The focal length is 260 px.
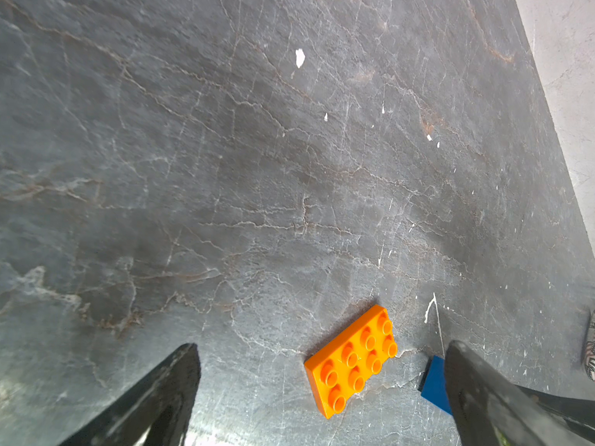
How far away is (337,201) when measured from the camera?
16.1 cm

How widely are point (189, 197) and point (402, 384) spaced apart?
19.7 centimetres

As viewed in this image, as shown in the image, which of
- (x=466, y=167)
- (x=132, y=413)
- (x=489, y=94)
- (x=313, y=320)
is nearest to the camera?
(x=132, y=413)

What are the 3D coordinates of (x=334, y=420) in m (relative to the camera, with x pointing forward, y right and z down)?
(0.165, 0.024, 0.116)

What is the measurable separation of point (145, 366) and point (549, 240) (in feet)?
1.75

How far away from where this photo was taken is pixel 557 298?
0.40 m

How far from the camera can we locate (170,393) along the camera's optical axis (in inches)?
3.33

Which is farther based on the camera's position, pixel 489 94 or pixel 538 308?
pixel 538 308

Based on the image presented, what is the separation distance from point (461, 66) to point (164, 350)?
0.31 m

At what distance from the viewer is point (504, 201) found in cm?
28.8

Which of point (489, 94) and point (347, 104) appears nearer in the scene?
point (347, 104)

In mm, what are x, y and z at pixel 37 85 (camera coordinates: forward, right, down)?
(95, -88, -44)

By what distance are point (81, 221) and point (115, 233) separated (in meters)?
0.01

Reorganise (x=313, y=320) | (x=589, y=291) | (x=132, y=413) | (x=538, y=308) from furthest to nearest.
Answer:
(x=589, y=291)
(x=538, y=308)
(x=313, y=320)
(x=132, y=413)

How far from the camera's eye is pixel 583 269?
1.618 feet

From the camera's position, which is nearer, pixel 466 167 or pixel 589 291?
pixel 466 167

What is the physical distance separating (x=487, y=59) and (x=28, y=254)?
1.265 feet

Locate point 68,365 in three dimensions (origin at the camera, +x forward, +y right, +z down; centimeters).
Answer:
(10.2, -8.1, 4.7)

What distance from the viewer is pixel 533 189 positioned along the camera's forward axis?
33.7 cm

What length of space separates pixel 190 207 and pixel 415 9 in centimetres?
22.7

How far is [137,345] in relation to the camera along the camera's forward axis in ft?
0.37

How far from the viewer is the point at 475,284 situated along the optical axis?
25.3 centimetres

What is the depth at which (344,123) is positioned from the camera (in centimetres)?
16.3
